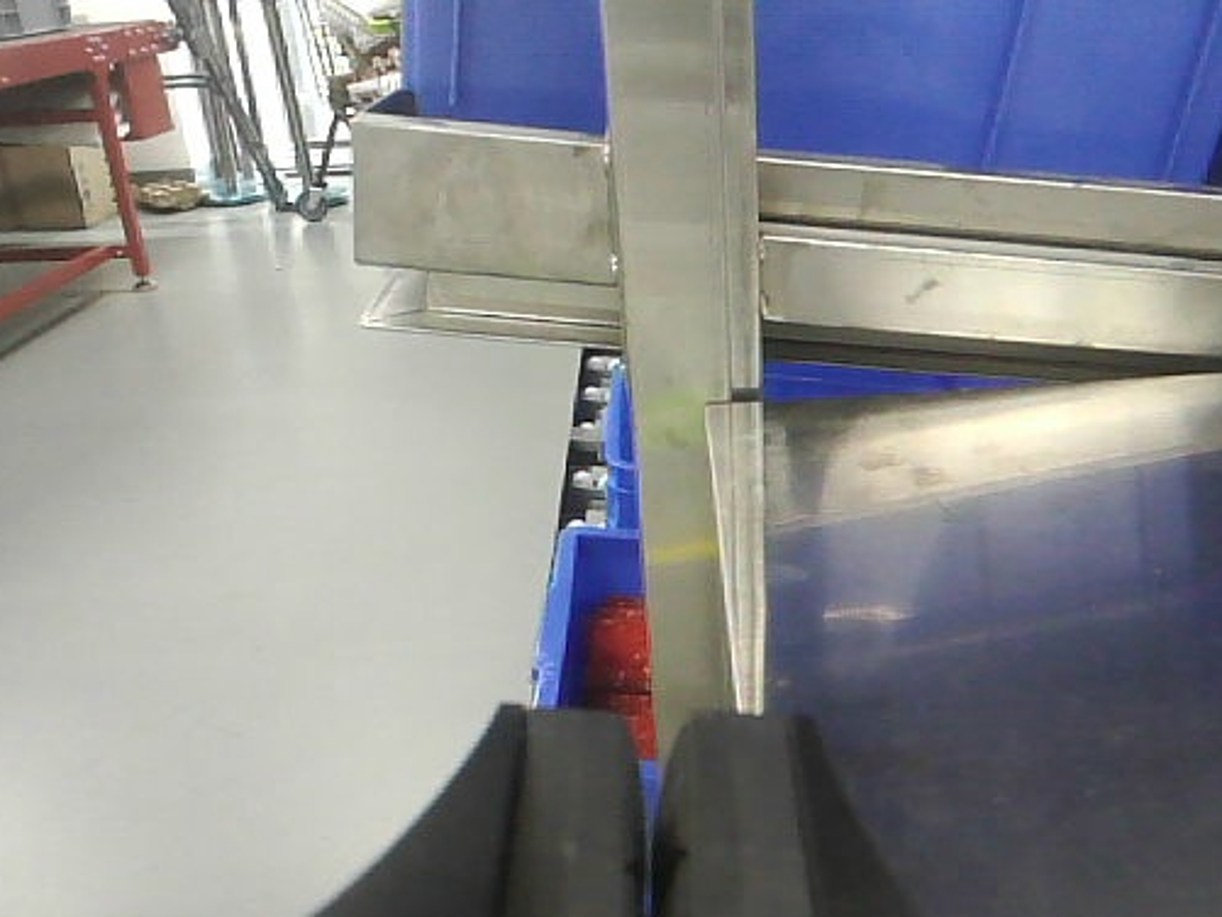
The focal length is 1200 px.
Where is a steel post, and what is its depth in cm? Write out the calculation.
Pixel: (684, 364)
Opposite edges: (632, 381), (758, 376)
Apparent size = √((758 − 632)² + (381 − 376)²) = 126 px
Actual size ≈ 6.1 cm
Distance from the camera = focal length × actual size ÷ apparent size = 1200 × 6.1 ÷ 126 = 58.1 cm
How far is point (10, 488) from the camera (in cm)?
207.1
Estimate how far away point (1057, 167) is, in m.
0.678
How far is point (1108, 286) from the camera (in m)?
0.579
